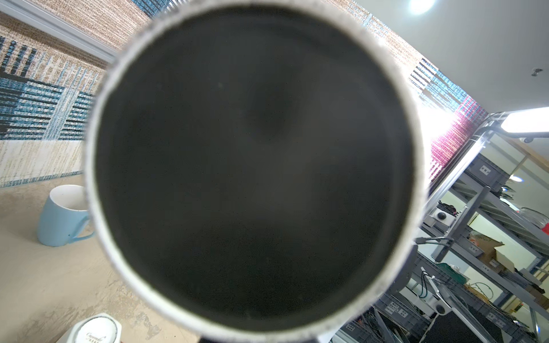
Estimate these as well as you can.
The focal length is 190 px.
Input: is point (127, 308) nearer to camera compared to point (42, 301)
Return a boolean.
Output: false
Input: Distance between point (42, 301) and point (46, 331) please
Use metres.
Output: 0.049
Input: Distance of point (142, 320) from the lens in metres?
Output: 0.400
Input: Out of point (94, 319) and point (71, 228), which is closer in?
Output: point (94, 319)
Input: Along the viewing direction, how far away is point (61, 86) in metres?
Output: 0.459
Input: Less than 0.2 m between the lens and point (46, 331)? Return a boolean.
Output: false
